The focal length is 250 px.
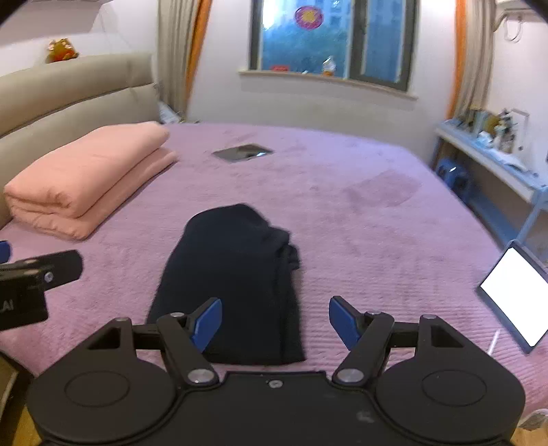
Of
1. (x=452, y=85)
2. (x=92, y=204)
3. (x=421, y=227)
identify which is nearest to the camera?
(x=92, y=204)

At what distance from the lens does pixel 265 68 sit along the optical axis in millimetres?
1955

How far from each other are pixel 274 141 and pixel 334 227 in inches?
32.34

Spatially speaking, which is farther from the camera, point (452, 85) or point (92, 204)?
point (452, 85)

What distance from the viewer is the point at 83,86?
0.897 meters

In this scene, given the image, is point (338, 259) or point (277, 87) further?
point (277, 87)

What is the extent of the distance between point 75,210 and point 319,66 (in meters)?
2.246

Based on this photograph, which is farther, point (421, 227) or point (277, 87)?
point (277, 87)

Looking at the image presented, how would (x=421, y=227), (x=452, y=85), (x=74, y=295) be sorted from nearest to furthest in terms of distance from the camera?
1. (x=74, y=295)
2. (x=421, y=227)
3. (x=452, y=85)

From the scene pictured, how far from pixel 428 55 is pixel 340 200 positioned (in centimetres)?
214.8

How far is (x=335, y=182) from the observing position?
36.94 inches

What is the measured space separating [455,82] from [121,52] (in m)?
2.879

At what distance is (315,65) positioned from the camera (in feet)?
6.262

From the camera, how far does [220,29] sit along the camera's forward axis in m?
1.669

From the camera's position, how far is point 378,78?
1913 mm

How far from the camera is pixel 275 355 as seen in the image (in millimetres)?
358

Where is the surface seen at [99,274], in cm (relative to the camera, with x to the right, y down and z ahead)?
(-41.8, 7.7, 49.3)

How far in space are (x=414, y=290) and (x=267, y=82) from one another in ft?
7.066

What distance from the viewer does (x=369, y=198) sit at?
2.804 feet

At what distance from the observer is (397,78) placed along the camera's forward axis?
6.164ft

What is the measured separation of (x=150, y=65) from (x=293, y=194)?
64.15 inches

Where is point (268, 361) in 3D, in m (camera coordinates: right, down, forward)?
(-0.012, 0.181, 0.356)

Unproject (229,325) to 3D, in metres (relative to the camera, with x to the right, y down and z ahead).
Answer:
(-0.077, 0.137, 0.399)
